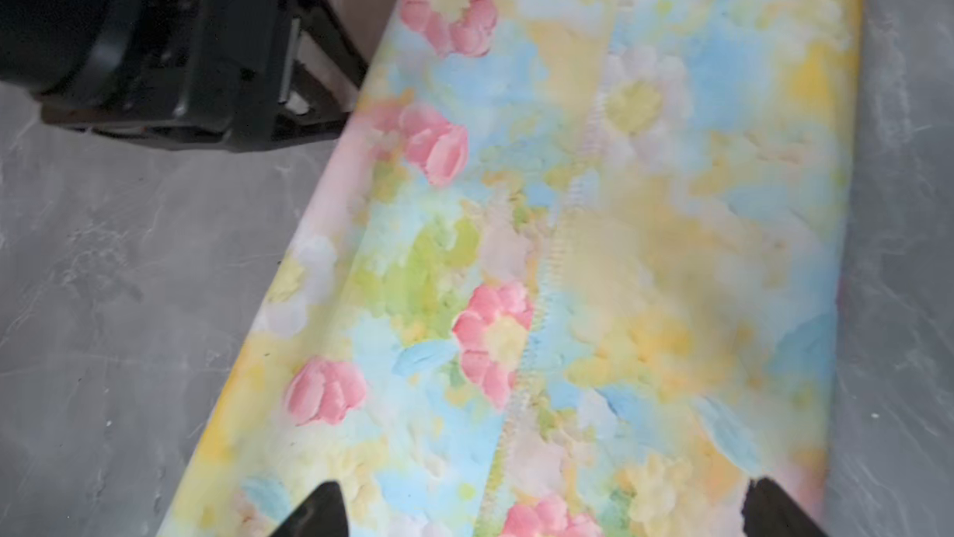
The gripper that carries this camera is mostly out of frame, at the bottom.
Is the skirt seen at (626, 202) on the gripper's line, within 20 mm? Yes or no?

no

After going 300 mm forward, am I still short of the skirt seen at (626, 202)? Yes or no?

no

